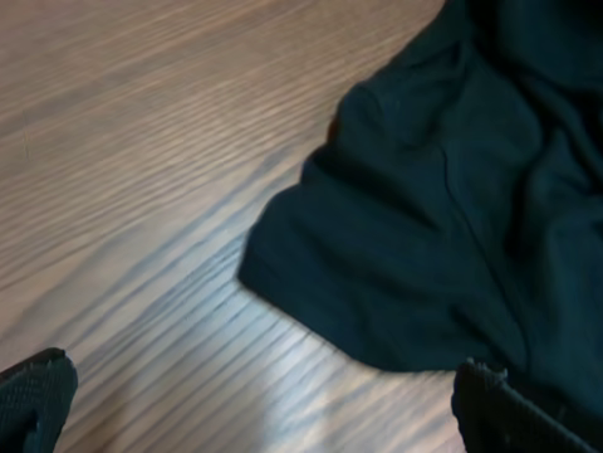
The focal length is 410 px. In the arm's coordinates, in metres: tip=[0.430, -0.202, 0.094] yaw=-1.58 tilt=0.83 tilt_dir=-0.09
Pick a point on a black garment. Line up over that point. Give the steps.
Black garment: at (460, 240)
Going straight down, the gripper lands at: (244, 378)
Error right in the image ≈ 0.116 m
Error up in the image ≈ 0.071 m
Image right, in the arm's axes = (cos(yaw), sin(yaw)) = (cos(-1.58), sin(-1.58)) = (-0.009, -1.000)
Image up, in the arm's axes = (-sin(yaw), cos(yaw)) = (1.000, -0.009)
Move = error right * image right + error up * image up = 0.116 * (-0.009, -1.000) + 0.071 * (1.000, -0.009) = (0.070, -0.117) m
New position = tip + move = (0.430, -0.202) + (0.070, -0.117) = (0.500, -0.319) m
Distance to move = sqrt(0.070^2 + (-0.117)^2) = 0.136 m
Already lined up (within 0.02 m)? 0.136 >= 0.02, so no
